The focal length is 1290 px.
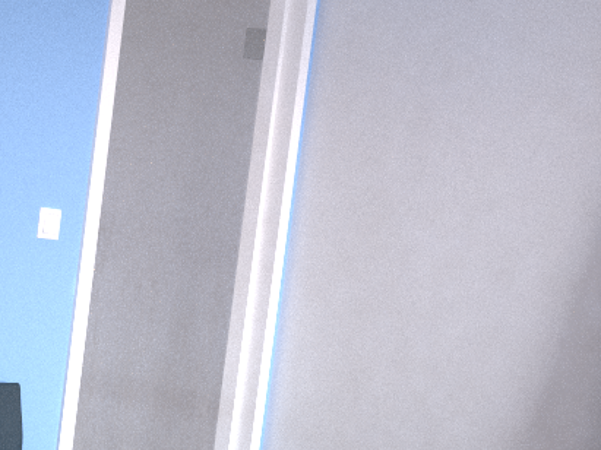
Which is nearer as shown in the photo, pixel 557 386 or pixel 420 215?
pixel 557 386

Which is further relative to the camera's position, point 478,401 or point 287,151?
point 287,151

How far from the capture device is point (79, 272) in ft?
11.7

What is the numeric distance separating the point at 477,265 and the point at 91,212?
1264 millimetres

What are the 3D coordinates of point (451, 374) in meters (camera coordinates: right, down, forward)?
(0.48, 0.48, 4.12)

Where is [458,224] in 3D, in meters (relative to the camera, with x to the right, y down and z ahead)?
(0.51, 0.00, 4.15)

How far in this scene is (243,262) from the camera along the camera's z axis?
4.42 meters

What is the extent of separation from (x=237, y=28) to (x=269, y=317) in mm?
996

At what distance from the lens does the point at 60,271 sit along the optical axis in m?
3.50

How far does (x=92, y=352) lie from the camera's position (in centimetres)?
468

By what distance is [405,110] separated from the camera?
429cm

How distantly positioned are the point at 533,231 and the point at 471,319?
341mm

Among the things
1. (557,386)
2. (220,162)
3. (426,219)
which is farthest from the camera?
(220,162)

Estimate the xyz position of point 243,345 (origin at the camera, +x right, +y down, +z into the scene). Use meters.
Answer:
(-0.19, 0.41, 4.41)

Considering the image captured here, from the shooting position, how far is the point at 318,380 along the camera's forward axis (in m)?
4.37

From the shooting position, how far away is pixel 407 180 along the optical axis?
4.26 m

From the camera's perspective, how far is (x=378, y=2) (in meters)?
4.38

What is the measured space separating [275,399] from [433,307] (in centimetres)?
67

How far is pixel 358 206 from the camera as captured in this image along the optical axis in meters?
4.35

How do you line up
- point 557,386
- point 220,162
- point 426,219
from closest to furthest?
point 557,386 → point 426,219 → point 220,162

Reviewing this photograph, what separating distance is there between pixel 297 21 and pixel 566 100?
38.3 inches

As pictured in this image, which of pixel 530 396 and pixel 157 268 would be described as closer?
pixel 530 396

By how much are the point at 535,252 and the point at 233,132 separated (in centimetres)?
114
